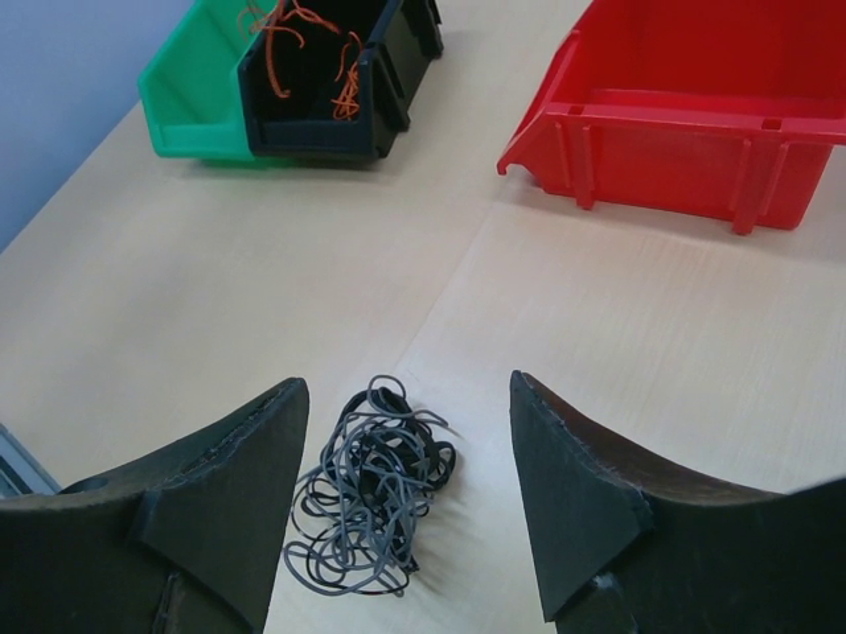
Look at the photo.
What is the current distance between the fingertips and the black plastic bin located at (398,32) (centimetres)? Round it. Reply in plain English. 34 centimetres, roughly.
From fingertips to the red bin located at (677,135), what's the distance (centimetres)? Round it. Reply in plain English. About 20 centimetres straight-line.
